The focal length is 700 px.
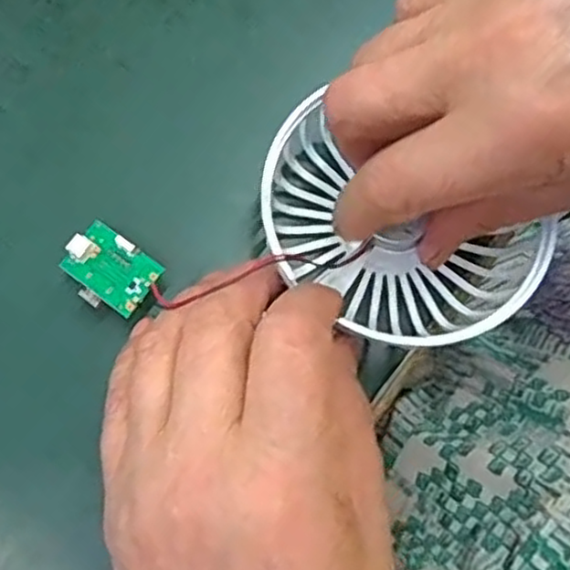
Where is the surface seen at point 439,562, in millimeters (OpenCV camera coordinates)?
(61, 110, 304)

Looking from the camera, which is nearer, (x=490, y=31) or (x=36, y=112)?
(x=490, y=31)

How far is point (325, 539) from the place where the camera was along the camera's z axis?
17.1cm

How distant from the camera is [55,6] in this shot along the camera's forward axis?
0.847 ft

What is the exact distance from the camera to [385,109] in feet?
0.625

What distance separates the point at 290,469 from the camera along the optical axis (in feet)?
0.556

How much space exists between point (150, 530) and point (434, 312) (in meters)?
0.119

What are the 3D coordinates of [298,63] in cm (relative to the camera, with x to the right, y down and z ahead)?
(0.5, -8.5, 26.3)

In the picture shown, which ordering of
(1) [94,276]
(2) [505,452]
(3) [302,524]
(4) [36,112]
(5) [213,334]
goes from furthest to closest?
(2) [505,452] → (4) [36,112] → (1) [94,276] → (5) [213,334] → (3) [302,524]

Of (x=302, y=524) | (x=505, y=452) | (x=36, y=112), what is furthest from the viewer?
(x=505, y=452)

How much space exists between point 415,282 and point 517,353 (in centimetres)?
11.7

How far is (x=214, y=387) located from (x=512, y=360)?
7.82 inches

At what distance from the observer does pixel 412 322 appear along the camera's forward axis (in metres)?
0.244

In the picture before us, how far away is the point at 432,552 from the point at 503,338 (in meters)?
0.107

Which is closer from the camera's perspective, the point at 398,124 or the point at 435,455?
the point at 398,124

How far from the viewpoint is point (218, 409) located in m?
0.180

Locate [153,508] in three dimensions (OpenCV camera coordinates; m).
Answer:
(-0.033, 0.054, 0.178)

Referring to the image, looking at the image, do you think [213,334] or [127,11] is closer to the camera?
[213,334]

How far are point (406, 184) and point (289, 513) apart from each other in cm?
8.8

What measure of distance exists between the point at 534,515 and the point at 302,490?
0.457 ft

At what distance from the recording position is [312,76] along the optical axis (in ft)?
0.861

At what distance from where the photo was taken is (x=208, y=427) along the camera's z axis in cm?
17.7

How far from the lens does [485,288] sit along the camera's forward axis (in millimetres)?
248
